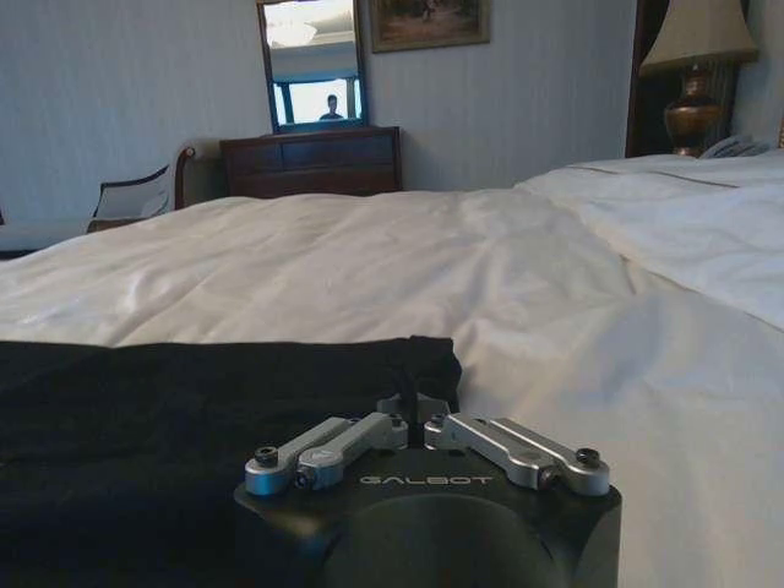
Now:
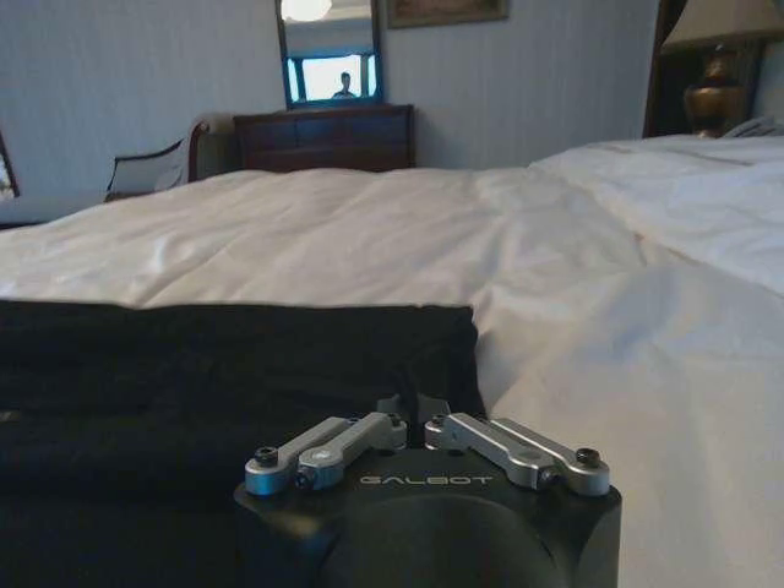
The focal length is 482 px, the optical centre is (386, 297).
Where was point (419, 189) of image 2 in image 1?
[404, 213]
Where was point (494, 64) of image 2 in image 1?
[477, 86]
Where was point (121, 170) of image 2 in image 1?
[107, 197]
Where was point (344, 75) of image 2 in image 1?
[331, 98]
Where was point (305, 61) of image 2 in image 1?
[292, 85]
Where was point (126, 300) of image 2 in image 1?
[97, 341]
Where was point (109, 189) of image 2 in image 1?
[94, 216]
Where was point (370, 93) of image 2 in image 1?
[357, 115]
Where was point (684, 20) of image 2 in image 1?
[661, 40]
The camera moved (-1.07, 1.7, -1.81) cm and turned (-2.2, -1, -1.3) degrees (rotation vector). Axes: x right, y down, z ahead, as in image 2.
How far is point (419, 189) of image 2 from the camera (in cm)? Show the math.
In image 1: (404, 213)
Lens distortion: small
Without the rotation = (404, 213) rotated by (2.2, 1, 1.3) degrees = (415, 194)
Parallax in y = 194 - 189 = 5 px, too small to triangulate
Depth by eye ≈ 111.4 cm
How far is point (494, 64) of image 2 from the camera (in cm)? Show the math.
In image 1: (477, 86)
Lens distortion: small
Without the rotation = (477, 86) rotated by (2.2, 1, 1.3) degrees = (493, 65)
Parallax in x = 493 - 494 = -1 px, too small to triangulate
Depth by eye ≈ 327.8 cm
